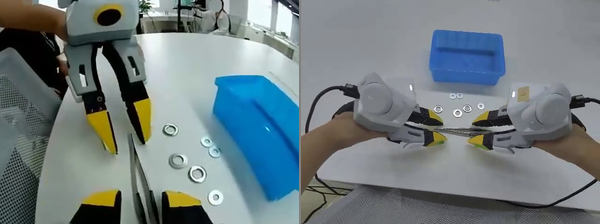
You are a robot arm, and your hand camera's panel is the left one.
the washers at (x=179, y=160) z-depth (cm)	15.2
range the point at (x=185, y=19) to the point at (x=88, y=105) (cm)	228.8
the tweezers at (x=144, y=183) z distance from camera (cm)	13.2
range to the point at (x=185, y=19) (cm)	186.4
